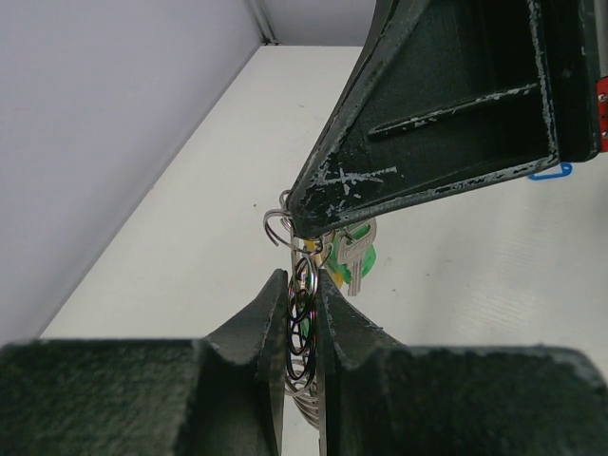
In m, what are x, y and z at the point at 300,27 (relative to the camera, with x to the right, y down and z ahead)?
(-0.008, -0.444, 0.803)

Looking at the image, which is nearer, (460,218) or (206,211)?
(460,218)

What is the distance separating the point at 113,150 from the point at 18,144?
0.458 feet

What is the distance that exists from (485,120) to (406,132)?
0.085 ft

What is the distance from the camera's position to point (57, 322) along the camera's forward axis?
1.941ft

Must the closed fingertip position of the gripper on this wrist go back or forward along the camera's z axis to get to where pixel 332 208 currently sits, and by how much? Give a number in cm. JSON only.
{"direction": "back", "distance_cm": 3.5}

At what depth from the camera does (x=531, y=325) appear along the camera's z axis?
37.0 centimetres

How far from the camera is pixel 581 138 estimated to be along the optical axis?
10.4cm

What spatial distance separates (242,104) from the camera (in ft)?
2.398

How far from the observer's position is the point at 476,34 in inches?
4.28

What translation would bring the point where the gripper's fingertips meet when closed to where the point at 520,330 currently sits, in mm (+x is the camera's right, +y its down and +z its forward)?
(217, 81, 222)

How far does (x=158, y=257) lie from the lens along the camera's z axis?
0.591 meters

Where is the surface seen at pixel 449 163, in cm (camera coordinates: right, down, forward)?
(4.6, -2.1, 11.7)

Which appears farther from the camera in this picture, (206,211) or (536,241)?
(206,211)

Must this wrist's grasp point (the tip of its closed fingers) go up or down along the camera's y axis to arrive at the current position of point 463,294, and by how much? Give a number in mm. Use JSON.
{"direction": "down", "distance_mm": 52}

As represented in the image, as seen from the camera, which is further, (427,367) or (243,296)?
(243,296)

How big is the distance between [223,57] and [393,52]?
77.7cm

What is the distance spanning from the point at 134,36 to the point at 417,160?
67.4cm

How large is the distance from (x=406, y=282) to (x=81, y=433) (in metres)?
0.432

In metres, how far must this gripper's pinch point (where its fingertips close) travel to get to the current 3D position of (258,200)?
0.443

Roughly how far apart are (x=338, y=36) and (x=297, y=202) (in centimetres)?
77.5

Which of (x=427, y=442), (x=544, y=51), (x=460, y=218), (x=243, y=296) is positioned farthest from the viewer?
(x=243, y=296)

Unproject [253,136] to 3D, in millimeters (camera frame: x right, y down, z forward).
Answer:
(-92, -171, 667)

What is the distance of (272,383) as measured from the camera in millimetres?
77

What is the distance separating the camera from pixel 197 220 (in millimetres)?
604

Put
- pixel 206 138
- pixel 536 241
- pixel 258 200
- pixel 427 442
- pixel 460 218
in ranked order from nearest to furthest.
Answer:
pixel 427 442, pixel 536 241, pixel 460 218, pixel 258 200, pixel 206 138

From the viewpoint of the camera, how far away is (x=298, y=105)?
0.670m
